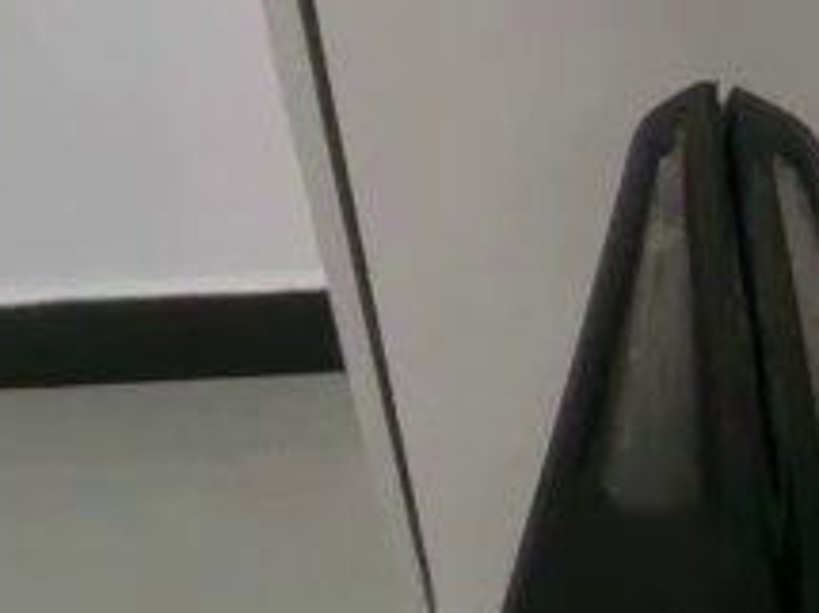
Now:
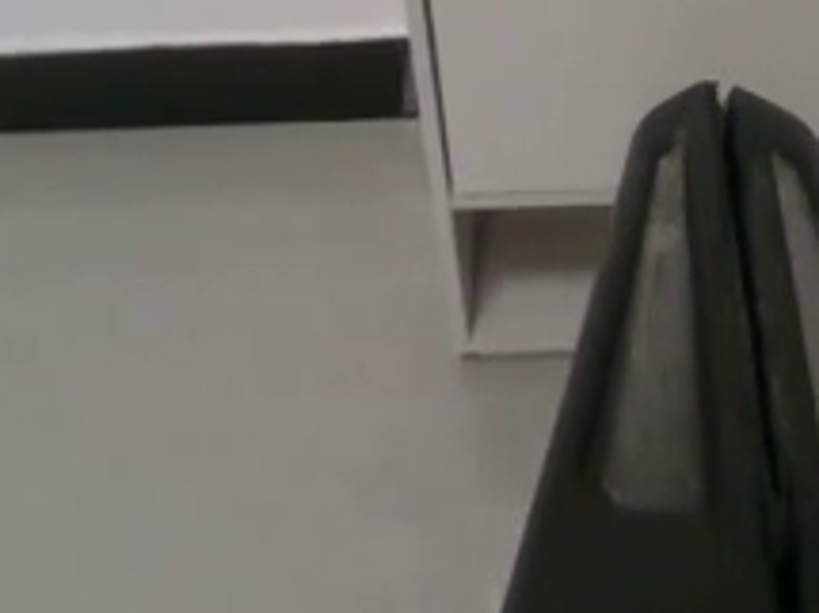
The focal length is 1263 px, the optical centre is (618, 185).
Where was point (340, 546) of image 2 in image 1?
out of view
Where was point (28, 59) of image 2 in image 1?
out of view
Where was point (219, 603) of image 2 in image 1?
out of view
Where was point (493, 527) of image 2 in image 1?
out of view
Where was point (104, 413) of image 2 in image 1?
out of view
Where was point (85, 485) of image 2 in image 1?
out of view
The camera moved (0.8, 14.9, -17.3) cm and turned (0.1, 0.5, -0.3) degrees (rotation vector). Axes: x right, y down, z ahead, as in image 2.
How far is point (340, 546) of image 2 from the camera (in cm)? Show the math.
In image 1: out of view, so can't triangulate
Estimated depth: about 62.0 cm
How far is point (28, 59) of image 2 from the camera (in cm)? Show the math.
In image 1: out of view, so can't triangulate
Estimated depth: about 81.1 cm
